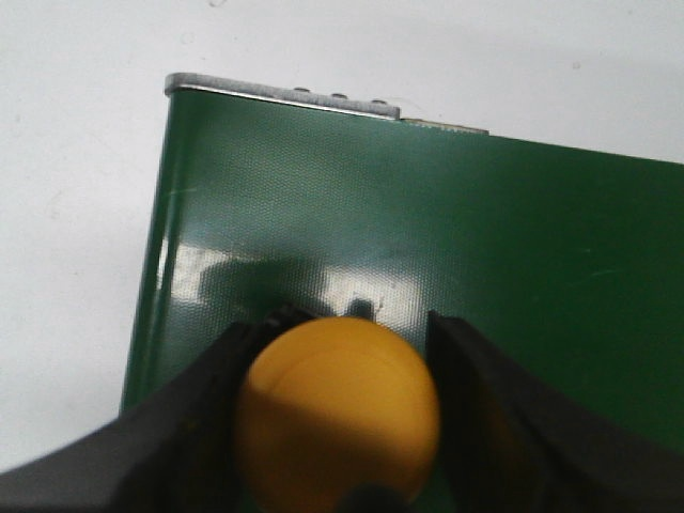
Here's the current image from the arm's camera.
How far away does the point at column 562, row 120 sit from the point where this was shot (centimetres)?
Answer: About 26.7 cm from the camera.
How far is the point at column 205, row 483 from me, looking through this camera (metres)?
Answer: 0.086 m or so.
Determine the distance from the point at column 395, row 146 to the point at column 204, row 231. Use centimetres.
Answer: Looks like 7.1 cm.
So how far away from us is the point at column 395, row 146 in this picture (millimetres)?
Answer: About 182 mm.
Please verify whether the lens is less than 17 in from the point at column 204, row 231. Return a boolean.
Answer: True
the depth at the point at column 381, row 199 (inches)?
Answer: Somewhere near 7.1 in.
